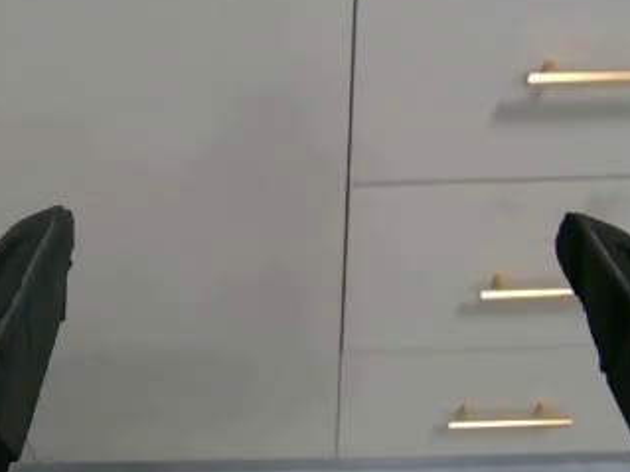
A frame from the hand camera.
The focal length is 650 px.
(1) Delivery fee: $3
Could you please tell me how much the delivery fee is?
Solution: The delivery fee is $3.
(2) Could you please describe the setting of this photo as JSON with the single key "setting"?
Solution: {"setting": "indoors, facing pale cabinets and drawers"}
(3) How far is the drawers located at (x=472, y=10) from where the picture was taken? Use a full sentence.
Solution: The camera depth at the drawers located at (x=472, y=10) is 44.3 cm.
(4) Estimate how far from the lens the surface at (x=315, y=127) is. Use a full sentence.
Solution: The range from the camera to the surface at (x=315, y=127) is 49.3 cm.
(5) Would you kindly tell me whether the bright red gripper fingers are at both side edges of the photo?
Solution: Yes, but they're dark, not red.
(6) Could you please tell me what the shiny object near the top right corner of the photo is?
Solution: It is a gold-coloured bar handle on a drawer.
